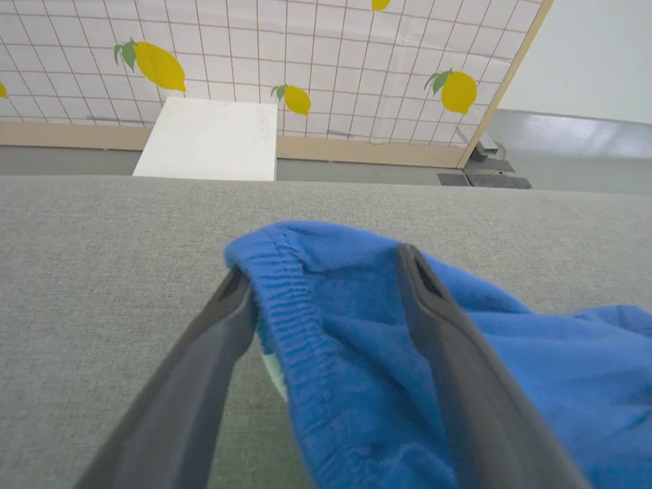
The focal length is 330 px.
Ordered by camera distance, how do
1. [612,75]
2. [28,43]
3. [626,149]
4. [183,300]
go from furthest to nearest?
[626,149] > [612,75] > [28,43] > [183,300]

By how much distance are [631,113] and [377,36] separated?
2.987 feet

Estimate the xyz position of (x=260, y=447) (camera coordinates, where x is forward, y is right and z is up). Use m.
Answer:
(0.133, -0.026, -0.081)

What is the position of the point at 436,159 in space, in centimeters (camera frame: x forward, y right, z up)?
(82.6, 27.3, 21.3)

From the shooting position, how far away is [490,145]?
821 mm

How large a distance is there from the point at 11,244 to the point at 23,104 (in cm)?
68.9

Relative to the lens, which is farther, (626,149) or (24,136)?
(626,149)

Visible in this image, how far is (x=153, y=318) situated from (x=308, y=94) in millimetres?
612

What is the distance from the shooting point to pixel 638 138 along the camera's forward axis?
3.529ft

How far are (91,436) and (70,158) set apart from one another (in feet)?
2.634

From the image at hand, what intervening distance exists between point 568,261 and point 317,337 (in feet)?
0.656

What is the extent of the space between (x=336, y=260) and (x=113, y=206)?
0.174 meters

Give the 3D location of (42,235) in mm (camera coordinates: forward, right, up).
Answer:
(187, -166, 5)

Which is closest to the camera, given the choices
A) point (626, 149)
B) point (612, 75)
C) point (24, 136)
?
point (24, 136)

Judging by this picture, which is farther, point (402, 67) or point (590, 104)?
point (590, 104)

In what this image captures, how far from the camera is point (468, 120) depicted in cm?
74.0

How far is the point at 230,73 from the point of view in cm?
61.8

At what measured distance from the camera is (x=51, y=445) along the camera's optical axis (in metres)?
0.124

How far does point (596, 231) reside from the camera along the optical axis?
248mm

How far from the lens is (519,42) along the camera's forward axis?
2.000 ft

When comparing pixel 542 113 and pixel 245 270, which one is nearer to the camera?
pixel 245 270

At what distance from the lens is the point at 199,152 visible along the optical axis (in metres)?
0.566

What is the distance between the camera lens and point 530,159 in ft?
3.088
